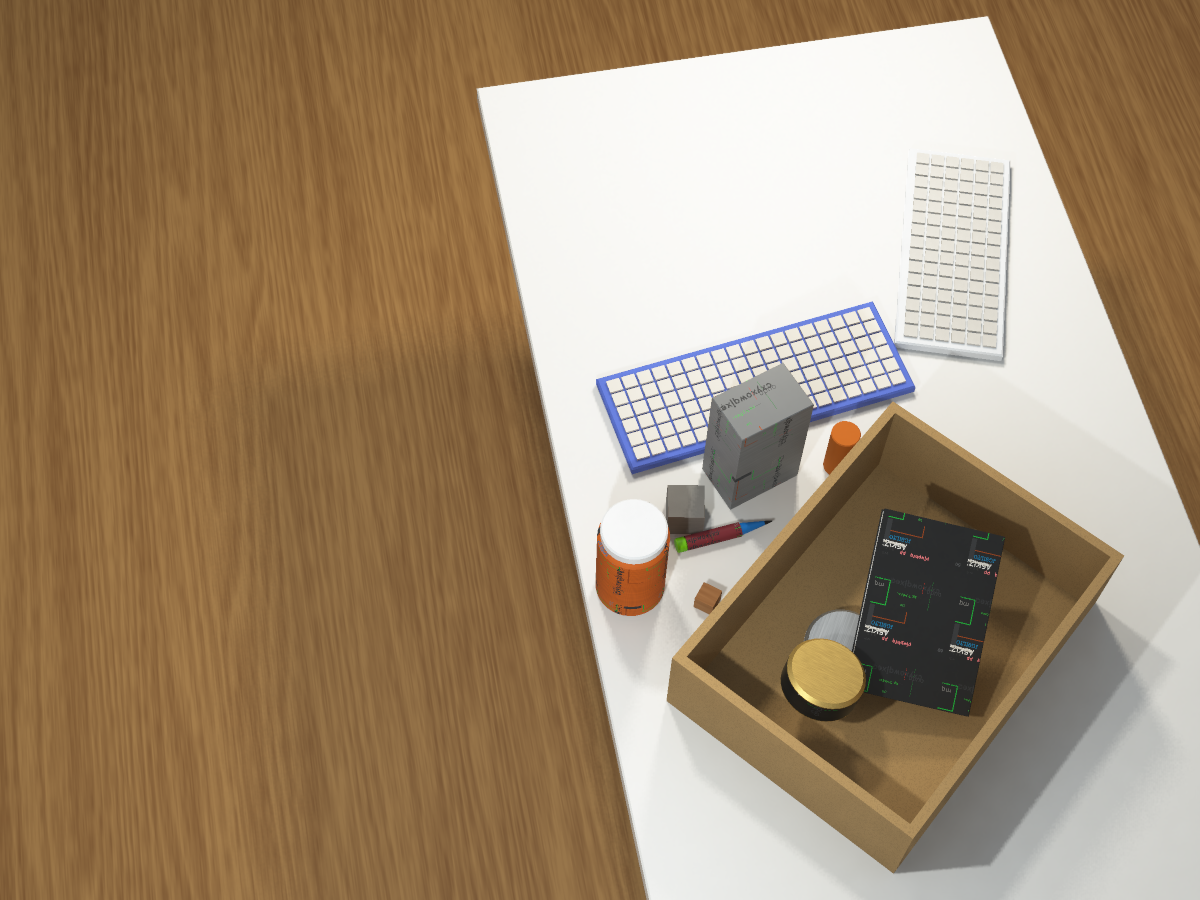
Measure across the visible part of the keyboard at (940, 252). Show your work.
Actual size ~ 12.9 cm
Edge pixels: (901, 250), (1006, 258)
Size in the image = sqrt((1006 - 901)**2 + (258 - 250)**2) = 105 px
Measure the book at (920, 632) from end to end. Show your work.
Actual size ~ 19.8 cm
Edge pixels: (906, 702), (944, 522)
Size in the image = sqrt((944 - 906)**2 + (702 - 522)**2) = 184 px
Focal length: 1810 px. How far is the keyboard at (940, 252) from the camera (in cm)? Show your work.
Depth = focal length * actual size / size in the image = 1810 * 12.9 / 105 = 222.4 cm
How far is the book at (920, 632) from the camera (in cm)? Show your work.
Depth = focal length * actual size / size in the image = 1810 * 19.8 / 184 = 194.8 cm
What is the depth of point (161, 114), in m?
3.219
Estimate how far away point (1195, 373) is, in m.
2.990
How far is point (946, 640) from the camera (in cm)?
194.1
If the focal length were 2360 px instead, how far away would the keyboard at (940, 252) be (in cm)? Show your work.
Depth = focal length * actual size / size in the image = 2360 * 12.9 / 105 = 289.9 cm
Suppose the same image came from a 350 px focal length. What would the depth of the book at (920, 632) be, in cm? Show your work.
Depth = focal length * actual size / size in the image = 350 * 19.8 / 184 = 37.7 cm
